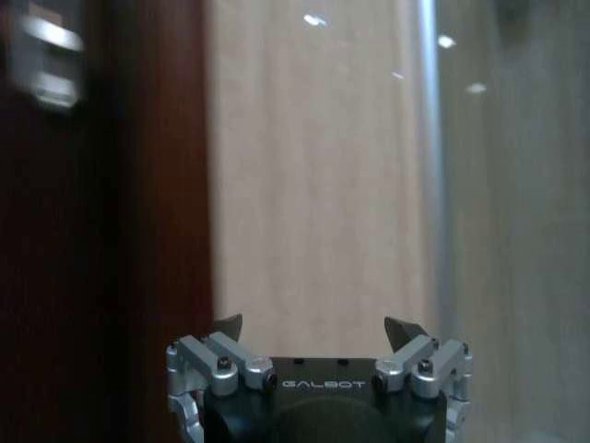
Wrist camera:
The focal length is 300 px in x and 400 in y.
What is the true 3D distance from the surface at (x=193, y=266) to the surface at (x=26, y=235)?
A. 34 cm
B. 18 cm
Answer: B
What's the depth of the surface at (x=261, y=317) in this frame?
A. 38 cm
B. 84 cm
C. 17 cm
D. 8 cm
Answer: A
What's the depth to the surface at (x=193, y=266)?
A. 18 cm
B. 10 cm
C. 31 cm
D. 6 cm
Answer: C
